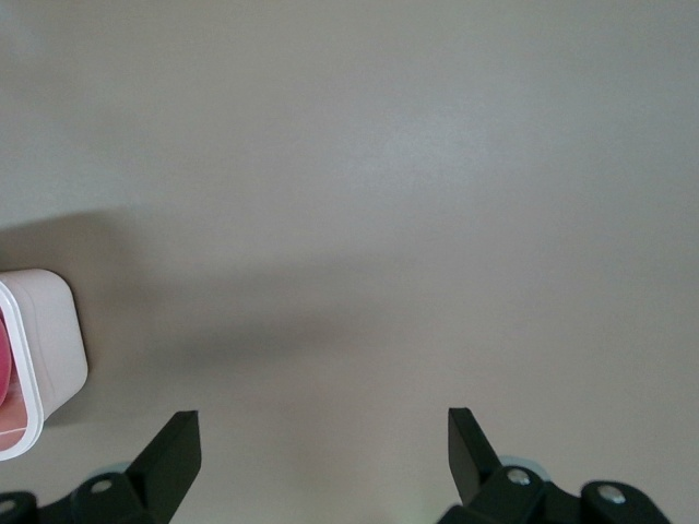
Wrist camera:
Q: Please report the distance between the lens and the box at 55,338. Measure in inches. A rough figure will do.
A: 22 in
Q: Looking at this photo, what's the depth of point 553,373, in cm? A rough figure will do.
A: 62 cm
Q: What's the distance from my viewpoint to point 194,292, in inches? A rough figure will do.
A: 24 in
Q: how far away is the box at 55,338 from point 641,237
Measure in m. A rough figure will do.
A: 0.81 m
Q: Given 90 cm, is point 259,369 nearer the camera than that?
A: yes
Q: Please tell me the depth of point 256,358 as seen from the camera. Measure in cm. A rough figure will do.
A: 63 cm
